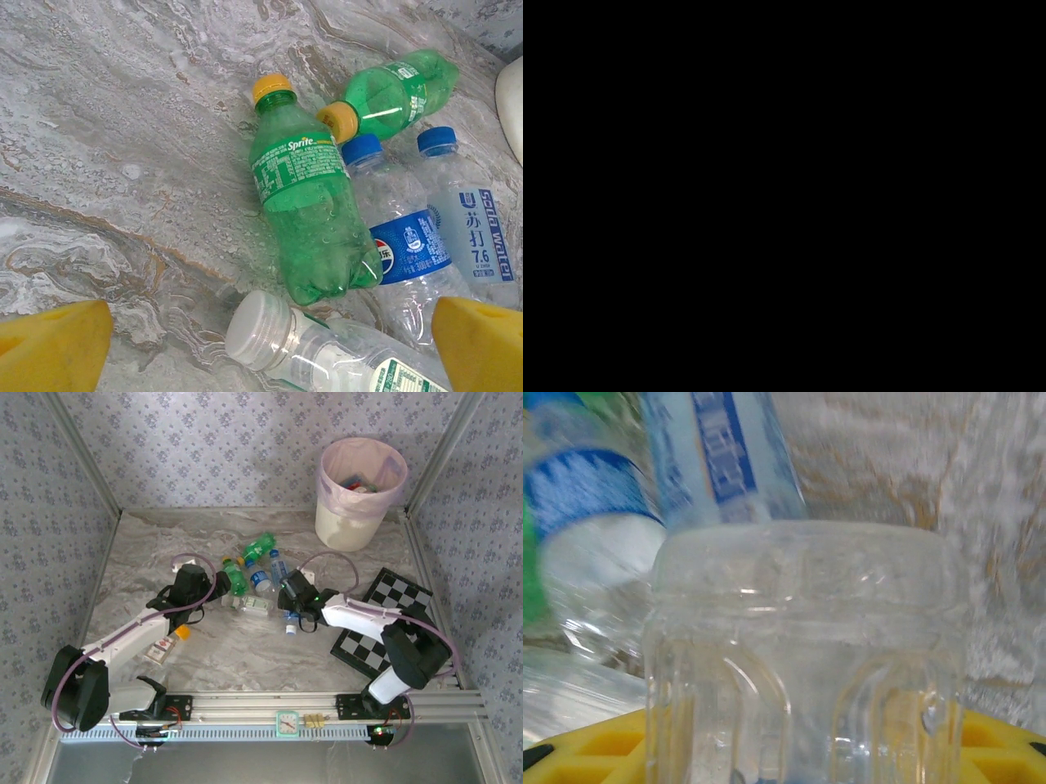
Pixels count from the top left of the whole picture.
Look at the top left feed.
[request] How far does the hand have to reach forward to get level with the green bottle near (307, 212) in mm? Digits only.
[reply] 97
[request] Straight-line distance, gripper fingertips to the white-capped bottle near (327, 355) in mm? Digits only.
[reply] 103
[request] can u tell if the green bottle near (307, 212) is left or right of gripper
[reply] right
